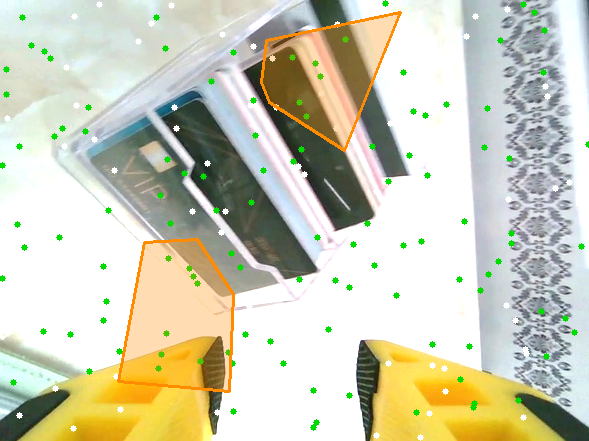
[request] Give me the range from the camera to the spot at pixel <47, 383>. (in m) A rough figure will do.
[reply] 0.13 meters
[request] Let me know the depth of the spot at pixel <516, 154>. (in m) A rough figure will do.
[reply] 0.48 meters
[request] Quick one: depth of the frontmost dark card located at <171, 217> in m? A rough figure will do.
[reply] 0.14 meters
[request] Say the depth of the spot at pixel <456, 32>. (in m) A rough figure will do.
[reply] 0.44 meters
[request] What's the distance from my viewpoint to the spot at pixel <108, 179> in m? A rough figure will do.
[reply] 0.14 meters
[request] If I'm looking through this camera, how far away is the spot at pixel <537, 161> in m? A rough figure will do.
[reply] 0.47 meters
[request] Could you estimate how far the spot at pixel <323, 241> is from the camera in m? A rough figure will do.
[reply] 0.16 meters
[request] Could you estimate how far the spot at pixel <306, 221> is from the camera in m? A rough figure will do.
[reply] 0.15 meters
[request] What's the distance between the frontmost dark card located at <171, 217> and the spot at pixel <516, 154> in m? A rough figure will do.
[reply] 0.50 meters
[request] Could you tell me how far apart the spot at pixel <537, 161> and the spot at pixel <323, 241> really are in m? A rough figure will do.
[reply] 0.45 meters
